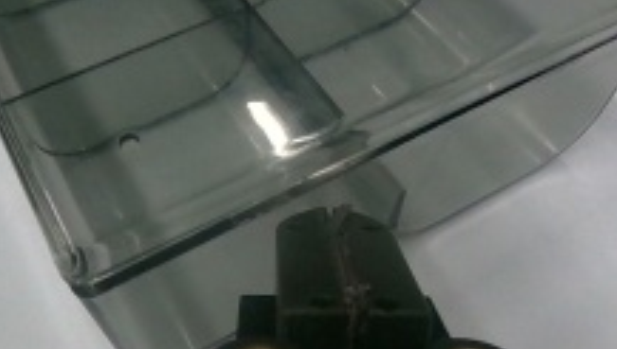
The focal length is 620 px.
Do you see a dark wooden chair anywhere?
Nope
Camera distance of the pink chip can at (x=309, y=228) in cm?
No pink chip can visible
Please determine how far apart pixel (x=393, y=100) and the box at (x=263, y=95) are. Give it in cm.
3.4 cm
